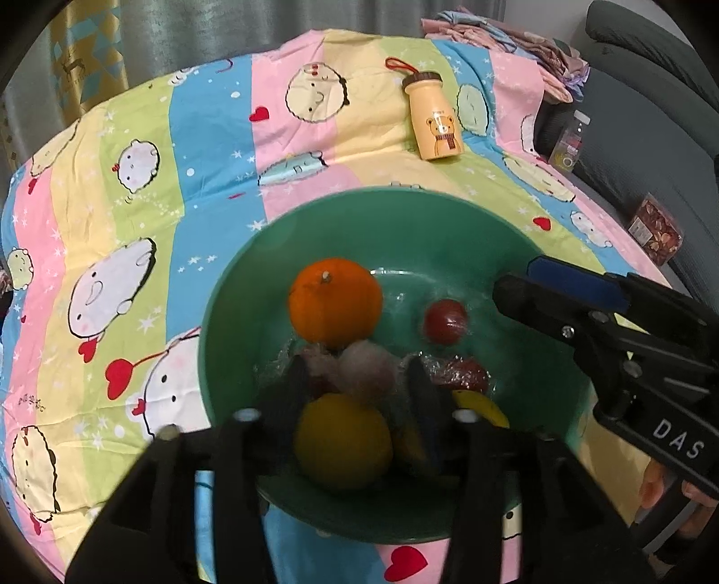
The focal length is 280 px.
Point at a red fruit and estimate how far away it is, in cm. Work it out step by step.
Pixel: (445, 317)
Edges: (423, 319), (468, 324)
Apparent size = sqrt((468 - 423)**2 + (324 - 319)**2) = 45 px
Physical size ~ 2.7 cm
Distance from the camera = focal length * physical size / apparent size = 280 * 2.7 / 45 = 16.8 cm
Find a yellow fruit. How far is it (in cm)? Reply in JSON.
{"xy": [343, 440], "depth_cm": 11.6}
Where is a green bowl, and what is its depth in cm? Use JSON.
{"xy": [428, 246], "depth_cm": 20.6}
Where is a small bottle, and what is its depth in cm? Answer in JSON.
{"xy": [438, 132], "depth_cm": 32.7}
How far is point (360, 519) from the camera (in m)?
0.084
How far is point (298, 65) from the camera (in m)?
0.275
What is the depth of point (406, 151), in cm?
39.3
